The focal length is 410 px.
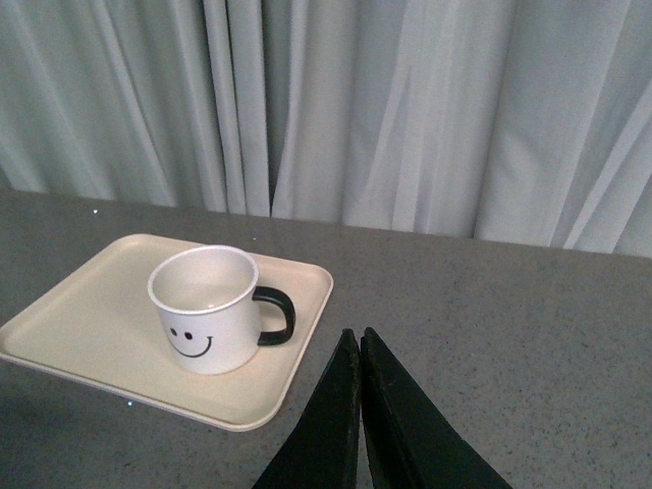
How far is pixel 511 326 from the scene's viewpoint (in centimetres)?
42.7

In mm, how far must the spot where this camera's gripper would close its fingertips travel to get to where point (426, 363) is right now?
309

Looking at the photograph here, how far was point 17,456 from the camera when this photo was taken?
0.306 meters

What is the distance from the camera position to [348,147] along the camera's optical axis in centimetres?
53.2

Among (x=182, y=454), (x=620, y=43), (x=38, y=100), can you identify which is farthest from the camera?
(x=38, y=100)

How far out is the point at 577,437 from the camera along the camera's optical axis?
319 mm

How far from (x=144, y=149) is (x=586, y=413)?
620 millimetres

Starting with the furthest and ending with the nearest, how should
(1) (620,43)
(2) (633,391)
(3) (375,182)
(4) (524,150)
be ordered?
(3) (375,182)
(4) (524,150)
(1) (620,43)
(2) (633,391)

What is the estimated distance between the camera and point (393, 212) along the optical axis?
572 mm

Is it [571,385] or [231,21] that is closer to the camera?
[571,385]

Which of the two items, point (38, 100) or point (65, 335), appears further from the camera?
point (38, 100)

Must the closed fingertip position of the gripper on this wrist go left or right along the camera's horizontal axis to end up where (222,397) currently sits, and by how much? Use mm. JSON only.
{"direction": "left", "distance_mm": 98}

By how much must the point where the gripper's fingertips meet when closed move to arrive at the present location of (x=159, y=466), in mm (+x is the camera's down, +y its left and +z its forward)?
(139, 132, 199)

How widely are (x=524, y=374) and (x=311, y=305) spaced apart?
0.222m

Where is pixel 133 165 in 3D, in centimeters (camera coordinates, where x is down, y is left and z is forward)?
(-13.3, 30.6, 64.1)

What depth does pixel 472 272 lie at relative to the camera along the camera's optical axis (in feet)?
1.666

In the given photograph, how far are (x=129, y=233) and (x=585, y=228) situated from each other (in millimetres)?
625

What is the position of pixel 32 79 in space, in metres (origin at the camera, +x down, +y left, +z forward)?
(-0.245, 0.425, 0.580)

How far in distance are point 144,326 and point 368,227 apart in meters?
0.329

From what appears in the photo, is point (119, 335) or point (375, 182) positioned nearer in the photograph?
point (119, 335)

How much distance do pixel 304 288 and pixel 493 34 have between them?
1.155 ft

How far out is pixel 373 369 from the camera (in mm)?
82

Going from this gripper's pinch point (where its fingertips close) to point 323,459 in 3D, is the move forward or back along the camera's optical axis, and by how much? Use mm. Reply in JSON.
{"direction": "back", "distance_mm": 40}

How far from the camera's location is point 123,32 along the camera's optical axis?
51.2cm

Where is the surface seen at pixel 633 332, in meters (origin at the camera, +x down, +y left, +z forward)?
(0.087, -0.319, 0.418)

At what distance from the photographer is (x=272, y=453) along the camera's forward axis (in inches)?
12.18

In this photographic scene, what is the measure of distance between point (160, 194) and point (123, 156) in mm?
81
